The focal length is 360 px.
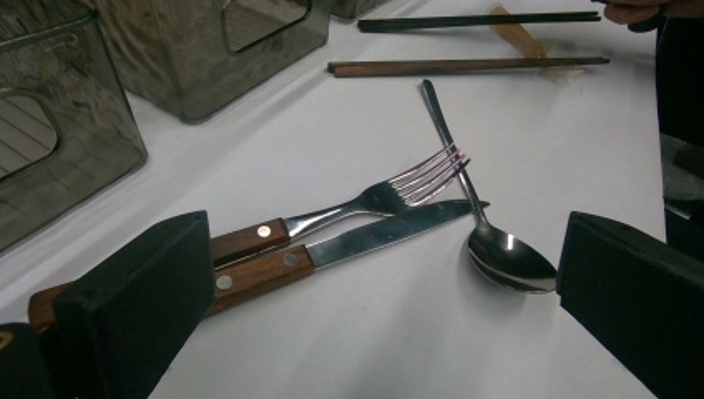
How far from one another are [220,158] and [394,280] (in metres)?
0.118

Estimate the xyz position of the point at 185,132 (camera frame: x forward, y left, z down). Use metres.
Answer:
(0.214, 0.099, -0.040)

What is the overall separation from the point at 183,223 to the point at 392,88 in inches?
8.81

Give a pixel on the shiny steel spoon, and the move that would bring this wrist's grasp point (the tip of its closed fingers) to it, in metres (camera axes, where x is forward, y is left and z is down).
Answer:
[498,253], offset (0.056, -0.060, 0.018)

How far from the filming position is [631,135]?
26.9 centimetres

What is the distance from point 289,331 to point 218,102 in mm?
149

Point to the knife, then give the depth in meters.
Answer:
(332, 250), 0.169 meters

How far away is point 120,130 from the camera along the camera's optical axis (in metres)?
0.172

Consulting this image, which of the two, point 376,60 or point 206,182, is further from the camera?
point 376,60

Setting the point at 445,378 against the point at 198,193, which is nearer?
the point at 445,378

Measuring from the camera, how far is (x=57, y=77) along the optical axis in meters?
0.137

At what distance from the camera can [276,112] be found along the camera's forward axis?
236 millimetres

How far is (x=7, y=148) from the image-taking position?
0.526 feet

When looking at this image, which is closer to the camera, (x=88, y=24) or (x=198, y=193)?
(x=88, y=24)

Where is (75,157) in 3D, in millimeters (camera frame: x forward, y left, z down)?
(158, 122, -19)

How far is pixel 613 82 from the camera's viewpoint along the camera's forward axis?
31.9 cm

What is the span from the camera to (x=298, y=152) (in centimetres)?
21.4

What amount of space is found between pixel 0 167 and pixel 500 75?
1.069ft

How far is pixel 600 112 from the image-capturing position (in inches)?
11.19
